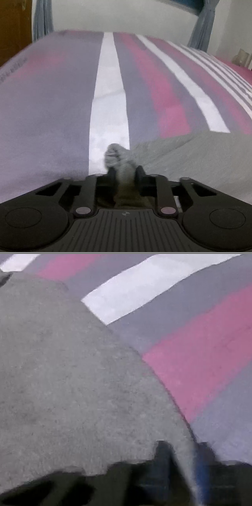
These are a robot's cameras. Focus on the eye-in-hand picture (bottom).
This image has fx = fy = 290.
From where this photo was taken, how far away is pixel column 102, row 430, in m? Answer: approximately 0.131 metres
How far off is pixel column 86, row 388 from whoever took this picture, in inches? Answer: approximately 5.8 inches
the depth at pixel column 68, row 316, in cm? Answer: approximately 19.1 centimetres
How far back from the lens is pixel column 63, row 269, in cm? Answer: approximately 27.8 centimetres
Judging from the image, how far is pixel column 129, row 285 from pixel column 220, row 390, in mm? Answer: approximately 129 millimetres
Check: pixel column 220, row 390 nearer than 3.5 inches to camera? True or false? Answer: false
